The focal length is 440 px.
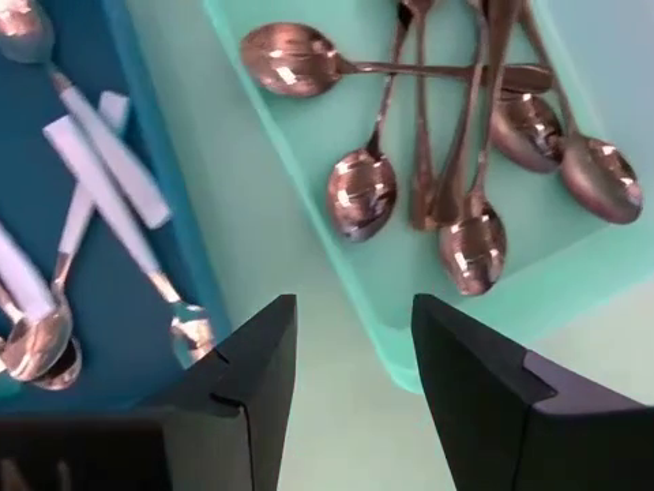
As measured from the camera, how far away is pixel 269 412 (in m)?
0.07

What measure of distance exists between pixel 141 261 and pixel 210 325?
5.2cm

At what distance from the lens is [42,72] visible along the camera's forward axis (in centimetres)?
24.1

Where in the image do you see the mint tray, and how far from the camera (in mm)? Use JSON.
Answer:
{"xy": [653, 259], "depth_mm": 259}

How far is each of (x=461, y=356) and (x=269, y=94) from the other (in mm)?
206

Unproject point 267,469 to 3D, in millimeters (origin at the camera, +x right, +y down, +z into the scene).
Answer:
(-10, 37, 73)

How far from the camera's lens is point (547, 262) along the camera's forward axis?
0.841 feet

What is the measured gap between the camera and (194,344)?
0.23 meters

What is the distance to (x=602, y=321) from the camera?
0.26 m

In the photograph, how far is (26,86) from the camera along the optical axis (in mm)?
241

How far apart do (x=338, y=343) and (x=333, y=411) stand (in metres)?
0.04

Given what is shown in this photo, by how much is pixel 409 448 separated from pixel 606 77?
244mm

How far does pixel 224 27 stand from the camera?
24.5 centimetres

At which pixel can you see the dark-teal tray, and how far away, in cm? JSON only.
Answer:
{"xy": [164, 164], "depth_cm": 23.9}

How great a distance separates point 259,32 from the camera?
0.22 m

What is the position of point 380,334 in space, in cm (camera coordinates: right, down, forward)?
(3.1, 5.1, 25.4)
